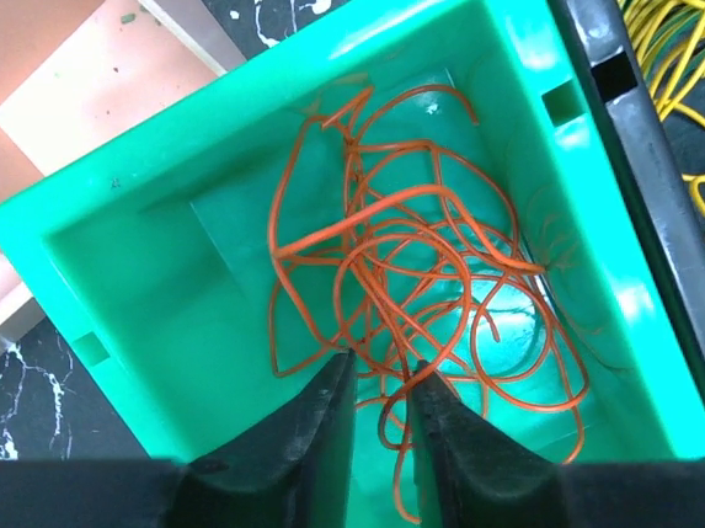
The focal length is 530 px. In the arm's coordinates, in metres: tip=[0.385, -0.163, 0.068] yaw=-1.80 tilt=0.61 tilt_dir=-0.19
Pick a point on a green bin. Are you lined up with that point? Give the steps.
Green bin: at (131, 239)
Spot straight below the gripper: (383, 321)
Error right in the image ≈ -0.065 m
Error up in the image ≈ 0.035 m
Image right, in the arm's axes = (cos(yaw), sin(yaw)) = (cos(-1.80), sin(-1.80)) = (-0.227, -0.974)
Image up, in the arm's axes = (-sin(yaw), cos(yaw)) = (0.974, -0.227)
Move = error right × image right + error up × image up = -0.065 × (-0.227, -0.974) + 0.035 × (0.974, -0.227) = (0.049, 0.055) m
Target = tip + move = (0.385, -0.163) + (0.049, 0.055) = (0.434, -0.108) m
Distance to move = √(0.049² + 0.055²) = 0.074 m
Lined up (within 0.02 m)? 0.074 ≥ 0.02, so no
